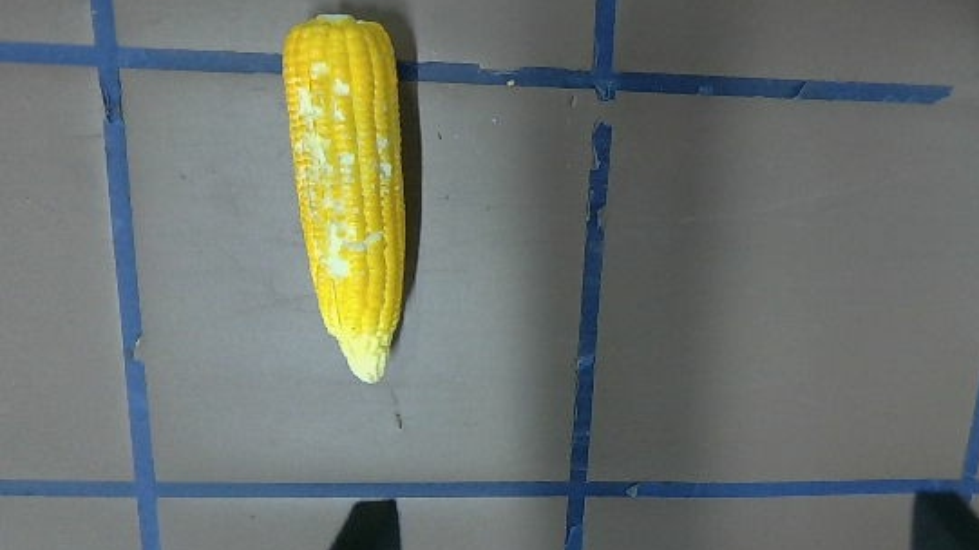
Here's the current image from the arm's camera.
**Measured only along the gripper's pointing direction, how far away from the fingertips is the corn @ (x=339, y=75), in mm? Return JSON.**
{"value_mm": 218}

**Distance and direction, both horizontal and vertical, from the gripper's aim to the corn, in mm? Return JSON. Count right and up as positive.**
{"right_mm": -121, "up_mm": 95}

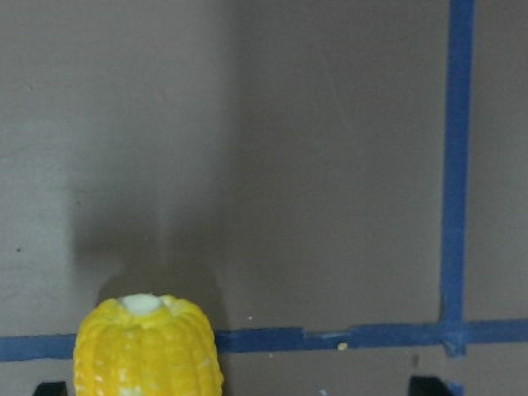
**Measured only along the gripper's pointing direction, how far away from the fingertips is the corn, in mm? Return JSON.**
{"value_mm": 16}

